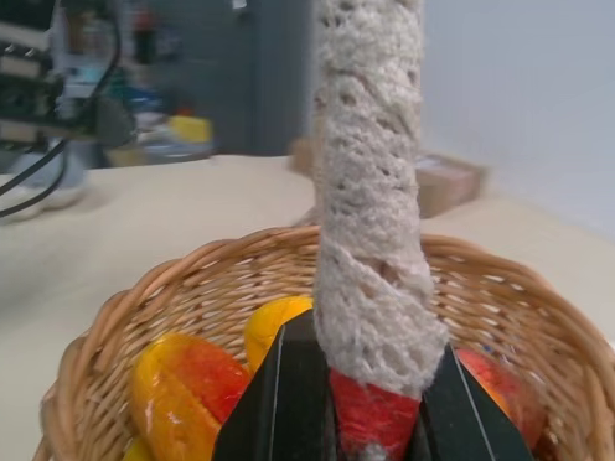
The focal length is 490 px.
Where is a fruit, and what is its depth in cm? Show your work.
Position in the image: (262, 329)
Opposite edges: (245, 352), (295, 296)
Apparent size = sqrt((295 - 245)^2 + (352 - 296)^2) = 75 px
True size: about 3.5 cm
Distance = focal length * true size / apparent size = 490 * 3.5 / 75 = 22.9 cm
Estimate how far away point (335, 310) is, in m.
0.061
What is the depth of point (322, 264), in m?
0.062
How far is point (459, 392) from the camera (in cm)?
6.4
